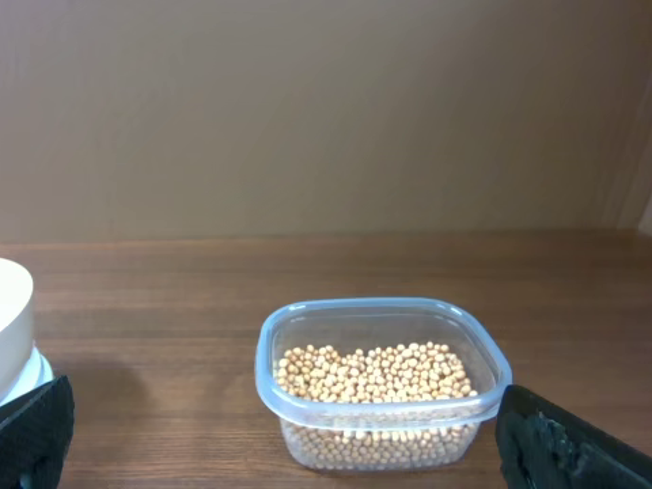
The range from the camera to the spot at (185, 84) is 53.1 cm.
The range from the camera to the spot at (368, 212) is 64.0 cm.
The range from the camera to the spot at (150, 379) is 36.1 cm.
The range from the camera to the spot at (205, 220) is 61.3 cm.
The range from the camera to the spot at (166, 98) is 53.5 cm.
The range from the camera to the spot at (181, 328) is 42.8 cm.
